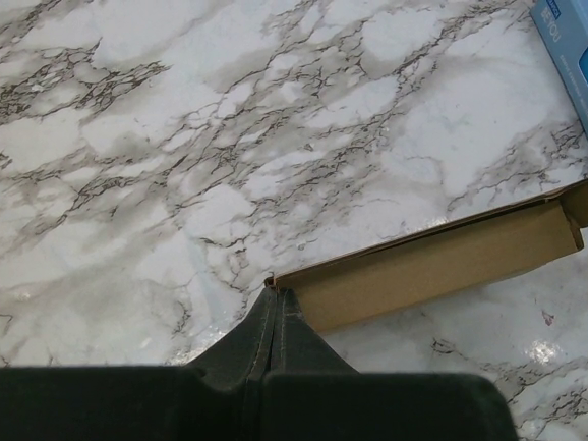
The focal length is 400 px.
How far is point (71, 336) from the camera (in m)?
0.228
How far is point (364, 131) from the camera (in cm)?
27.2
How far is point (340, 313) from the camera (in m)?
0.154
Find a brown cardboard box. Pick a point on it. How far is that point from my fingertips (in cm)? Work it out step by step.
Where the fingertips would meet: pixel (279, 299), depth ≈ 14.9 cm
Brown cardboard box: pixel (501, 243), depth ≈ 16.0 cm
Ahead = object depth - fingertip depth = 16.0 - 14.9 = 1.1 cm
Right of the fingertips ≈ 8.9 cm
Down from the fingertips ≈ -2.1 cm
Total distance = √(ahead² + right² + down²) = √(1.1² + 8.9² + (-2.1)²) = 9.2 cm
